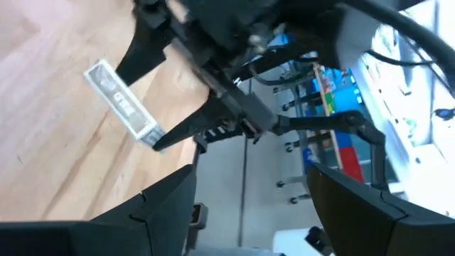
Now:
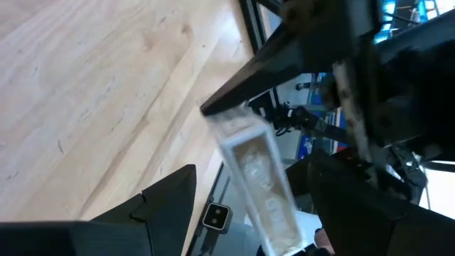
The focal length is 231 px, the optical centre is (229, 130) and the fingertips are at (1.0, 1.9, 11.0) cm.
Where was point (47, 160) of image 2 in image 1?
[9, 169]
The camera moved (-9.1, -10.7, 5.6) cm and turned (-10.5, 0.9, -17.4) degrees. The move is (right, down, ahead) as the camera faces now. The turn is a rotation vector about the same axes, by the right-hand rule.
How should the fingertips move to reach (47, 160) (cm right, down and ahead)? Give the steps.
Same point in image 1: (9, 169)
Lens distortion: small
Without the rotation = (9, 169) rotated by (10.5, -0.9, 17.4) degrees = (4, 57)
Shift in y = 57 - 160 = -103 px
Pixels from centre = 57 - 130 = -73 px
Depth = (focal length × move down - pixels from centre × move ahead) / shift = (231 × (-10.7) - (-73) × 5.6) / (-103) = (-2471.7 - (-408.8)) / (-103) = -2062.9 / (-103) = 20.0 cm
Right of the camera ≈ -16.0 cm
Down from the camera ≈ 2.6 cm
Offset = (right, down, depth) - fingertips = (-16.0, 2.6, 20.0) - (1.0, 1.9, 11.0) = (-17.0, 0.7, 9.0) cm
Would the fingertips close on that exact spot? no
